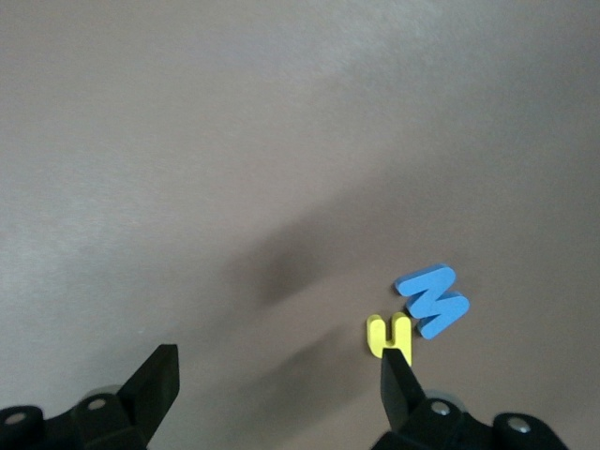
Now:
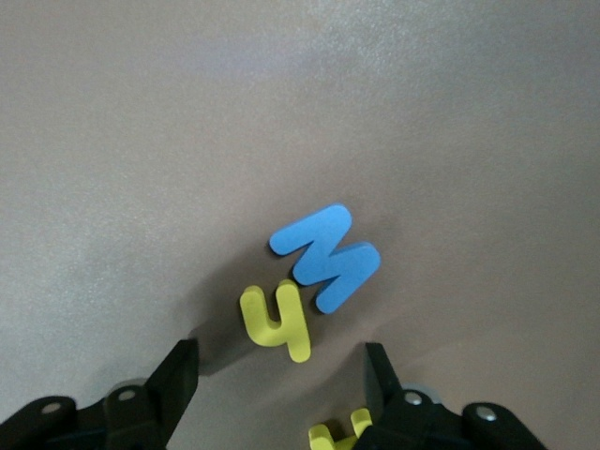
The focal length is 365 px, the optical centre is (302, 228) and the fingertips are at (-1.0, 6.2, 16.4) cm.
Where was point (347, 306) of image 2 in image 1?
[442, 335]
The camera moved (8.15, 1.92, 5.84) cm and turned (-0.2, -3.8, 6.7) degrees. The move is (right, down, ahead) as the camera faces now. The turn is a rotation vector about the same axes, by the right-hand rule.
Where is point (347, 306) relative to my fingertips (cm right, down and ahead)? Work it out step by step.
Match in image 1: (442, 335)
Lens distortion: small
Without the rotation = (442, 335) rotated by (0.2, 3.8, -6.7) degrees = (482, 318)
Shift in x = 482 − 347 = 135 px
Pixels from centre = 482 − 302 = 180 px
Depth = (focal length × move right − pixels from centre × move ahead) / shift = (365 × 8.15 − 180 × 5.84) / 135 = (2974.75 − 1051.2) / 135 = 1923.55 / 135 = 14.2 cm
Right of the camera = (x − centre x) × depth / focal length = (347 − 302) × 14.2 / 365 = 1.8 cm
Down from the camera = (y − centre y) × depth / focal length = (306 − 228) × 14.2 / 365 = 3.0 cm
Offset = (right, down, depth) − fingertips = (1.8, 3.0, 14.2) − (-1.0, 6.2, 16.4) = (2.8, -3.2, -2.2) cm
Between the fingers? no
